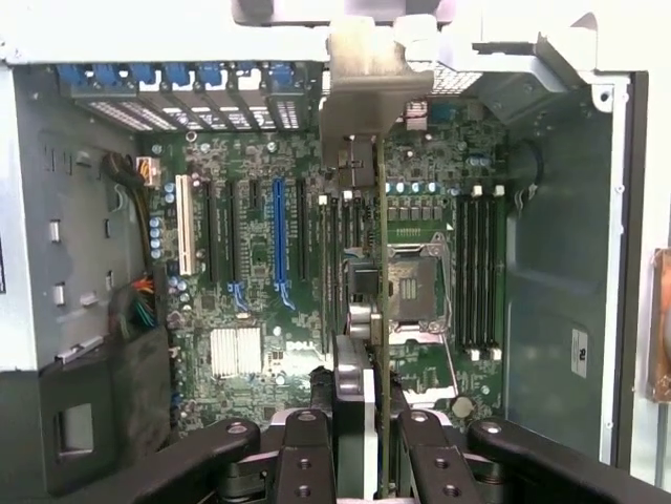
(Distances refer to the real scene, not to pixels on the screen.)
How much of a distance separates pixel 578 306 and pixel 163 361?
0.315 metres

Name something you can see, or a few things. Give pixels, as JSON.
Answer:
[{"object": "bracket", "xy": [362, 79]}]

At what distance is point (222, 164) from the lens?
364 mm

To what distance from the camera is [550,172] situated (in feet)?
0.995

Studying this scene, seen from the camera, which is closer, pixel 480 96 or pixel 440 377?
pixel 480 96

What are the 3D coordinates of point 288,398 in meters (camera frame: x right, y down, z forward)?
(-0.042, 0.131, 0.383)

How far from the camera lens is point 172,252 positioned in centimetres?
36.7

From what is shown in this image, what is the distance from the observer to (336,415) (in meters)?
0.116

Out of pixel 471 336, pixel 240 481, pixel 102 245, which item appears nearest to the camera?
pixel 240 481

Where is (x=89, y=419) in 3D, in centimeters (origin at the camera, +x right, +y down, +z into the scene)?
(-14.9, 9.9, 24.8)

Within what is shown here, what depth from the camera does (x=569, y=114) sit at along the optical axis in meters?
0.267

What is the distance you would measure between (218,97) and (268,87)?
3.6cm

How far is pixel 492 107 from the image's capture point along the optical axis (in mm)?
315

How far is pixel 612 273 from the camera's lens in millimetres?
233

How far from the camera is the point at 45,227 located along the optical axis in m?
0.237

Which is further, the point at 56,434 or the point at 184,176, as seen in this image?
the point at 184,176

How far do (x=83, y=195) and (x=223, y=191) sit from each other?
0.376ft

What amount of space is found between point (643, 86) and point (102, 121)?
348 mm
